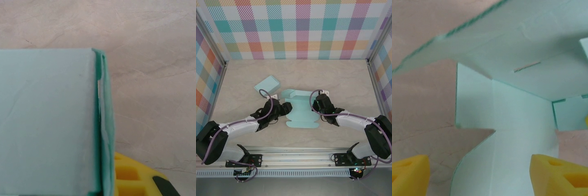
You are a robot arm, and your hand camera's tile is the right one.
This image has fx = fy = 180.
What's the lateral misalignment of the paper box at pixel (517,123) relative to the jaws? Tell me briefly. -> Best guess: 3.4 cm to the right.
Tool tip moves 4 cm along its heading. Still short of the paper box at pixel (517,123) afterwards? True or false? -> True.
